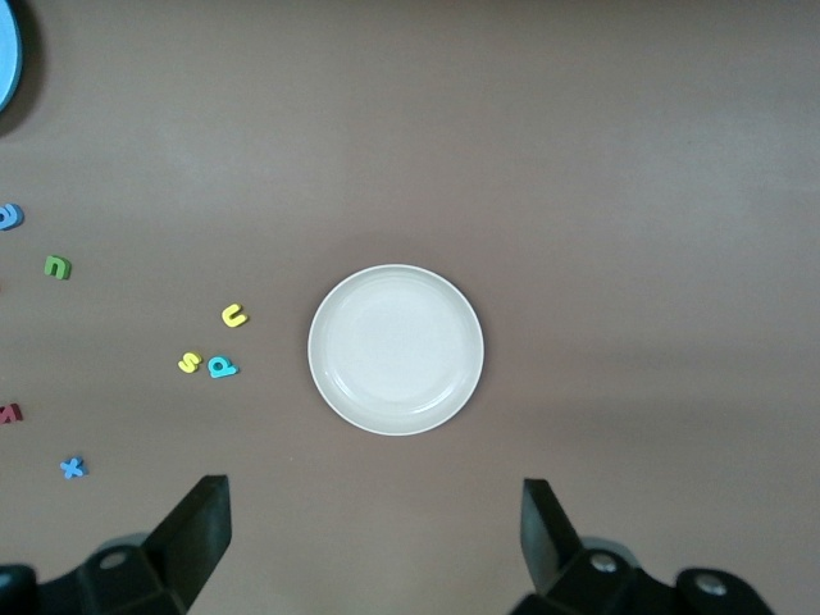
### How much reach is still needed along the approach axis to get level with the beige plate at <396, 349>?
About 41.1 cm.

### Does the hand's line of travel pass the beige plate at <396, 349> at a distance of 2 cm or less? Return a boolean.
False

